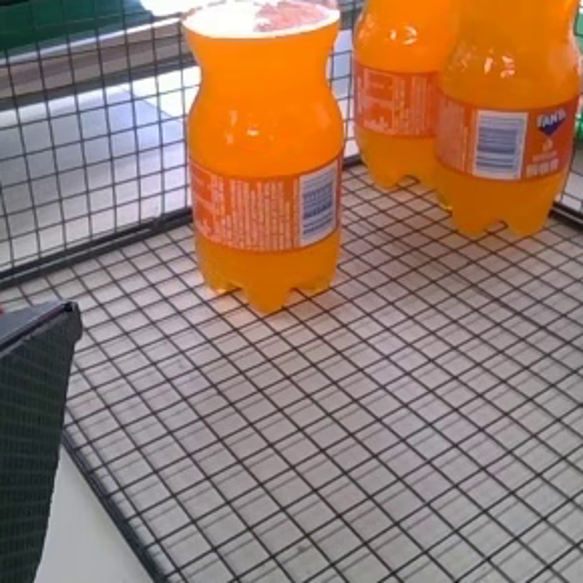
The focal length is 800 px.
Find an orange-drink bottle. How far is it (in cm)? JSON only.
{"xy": [513, 71], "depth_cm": 33.4}
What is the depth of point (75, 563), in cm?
23.9
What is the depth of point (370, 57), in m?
0.388
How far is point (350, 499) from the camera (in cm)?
25.6
